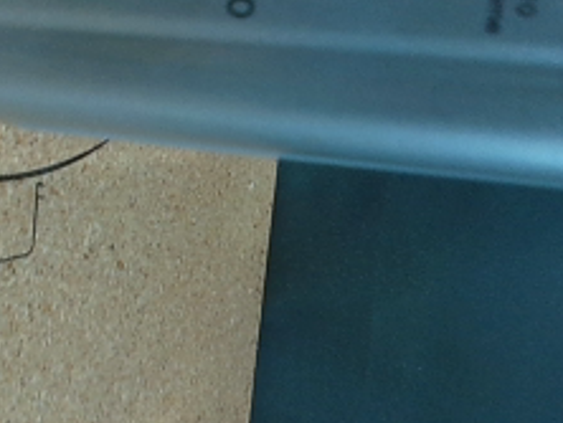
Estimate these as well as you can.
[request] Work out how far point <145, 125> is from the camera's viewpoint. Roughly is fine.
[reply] 3 in
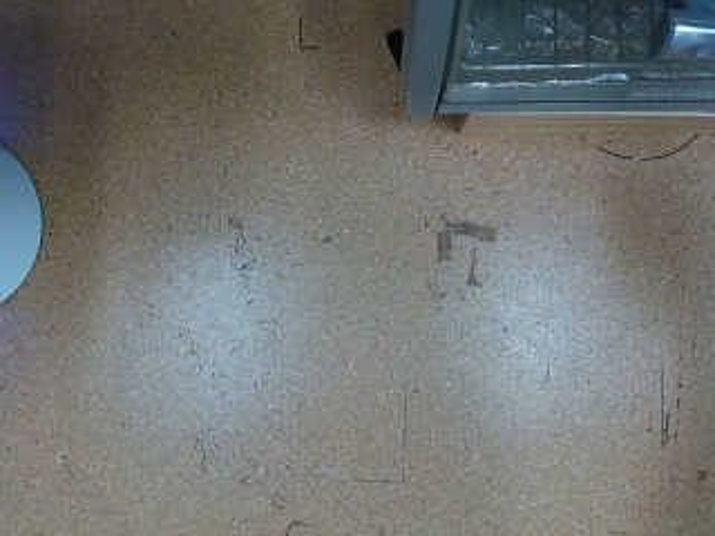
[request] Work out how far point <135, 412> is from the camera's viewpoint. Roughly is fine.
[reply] 21 in
